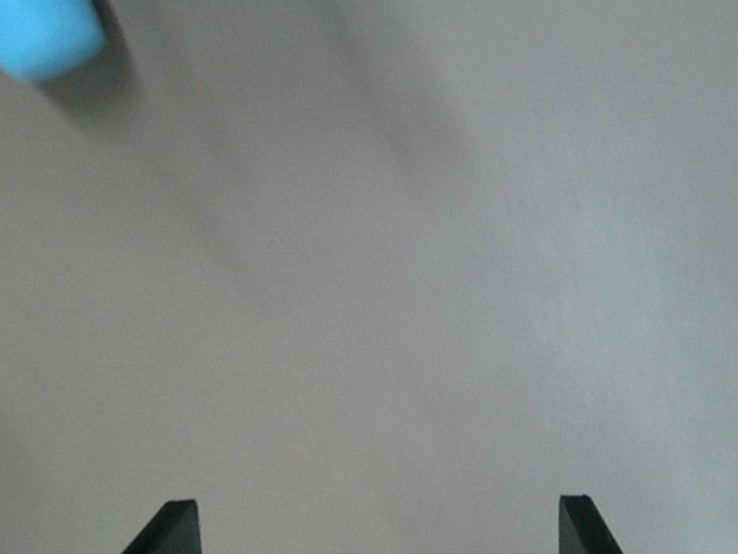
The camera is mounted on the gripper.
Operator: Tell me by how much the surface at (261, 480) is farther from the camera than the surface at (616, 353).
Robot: 0.072m.
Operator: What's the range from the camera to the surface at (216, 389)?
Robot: 0.433m.
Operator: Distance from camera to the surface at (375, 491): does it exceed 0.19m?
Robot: Yes.
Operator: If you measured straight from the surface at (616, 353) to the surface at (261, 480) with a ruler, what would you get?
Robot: 0.267m.
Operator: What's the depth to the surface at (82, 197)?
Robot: 0.403m.
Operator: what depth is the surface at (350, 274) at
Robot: 0.391m.
